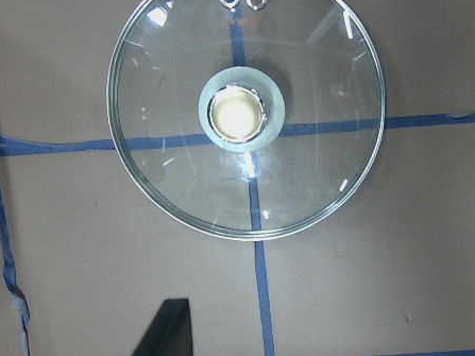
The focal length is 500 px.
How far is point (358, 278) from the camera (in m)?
0.471
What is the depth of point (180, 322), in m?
0.129
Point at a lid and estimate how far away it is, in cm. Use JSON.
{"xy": [247, 88], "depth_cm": 37.1}
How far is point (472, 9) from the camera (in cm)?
40.6
